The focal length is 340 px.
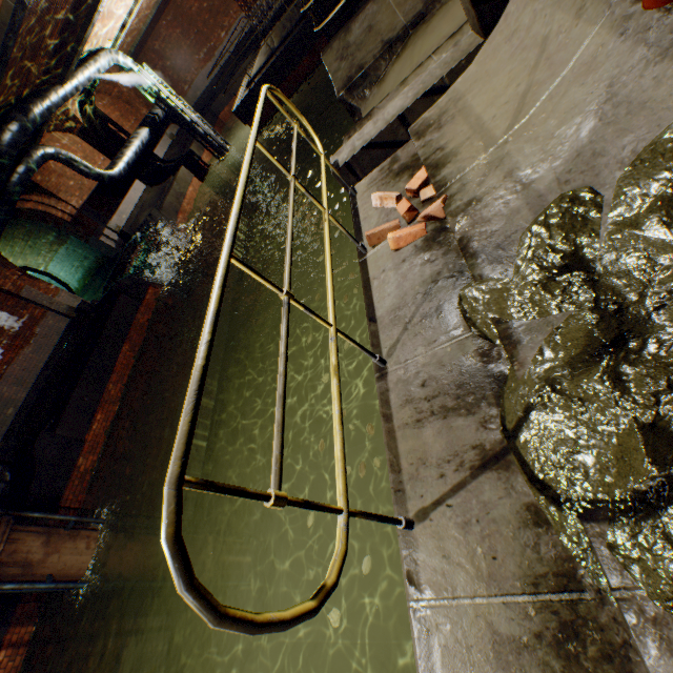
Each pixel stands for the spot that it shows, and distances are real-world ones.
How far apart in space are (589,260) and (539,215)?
1.29 ft

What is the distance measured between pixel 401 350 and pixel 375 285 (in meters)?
0.73

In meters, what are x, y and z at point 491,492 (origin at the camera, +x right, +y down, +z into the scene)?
(0.73, 0.73, 1.58)

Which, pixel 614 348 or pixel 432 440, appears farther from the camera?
pixel 432 440

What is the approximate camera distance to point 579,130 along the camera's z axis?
188cm

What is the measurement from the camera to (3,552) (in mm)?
5809

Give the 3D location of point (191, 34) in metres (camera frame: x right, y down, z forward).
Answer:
(-9.06, -18.95, 21.09)

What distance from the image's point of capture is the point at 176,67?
22.4 metres

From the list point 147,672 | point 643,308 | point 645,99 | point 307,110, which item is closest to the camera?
point 643,308

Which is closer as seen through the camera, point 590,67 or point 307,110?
point 590,67

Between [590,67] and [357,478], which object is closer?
[590,67]

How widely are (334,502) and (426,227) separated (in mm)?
7773

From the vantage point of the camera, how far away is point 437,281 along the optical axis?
238 cm

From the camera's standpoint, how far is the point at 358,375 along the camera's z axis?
9.98m

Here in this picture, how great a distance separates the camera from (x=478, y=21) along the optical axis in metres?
2.80

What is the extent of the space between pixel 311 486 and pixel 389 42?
9787 mm

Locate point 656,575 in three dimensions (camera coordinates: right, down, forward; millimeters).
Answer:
(979, 731, 1028)

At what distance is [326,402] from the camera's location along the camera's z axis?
10.3 metres

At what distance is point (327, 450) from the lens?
9258mm

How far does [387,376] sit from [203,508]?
10.7 metres

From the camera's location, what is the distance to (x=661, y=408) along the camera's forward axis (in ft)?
3.84

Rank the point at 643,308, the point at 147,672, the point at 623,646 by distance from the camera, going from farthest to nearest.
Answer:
the point at 147,672 → the point at 643,308 → the point at 623,646

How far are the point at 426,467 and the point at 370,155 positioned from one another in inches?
126
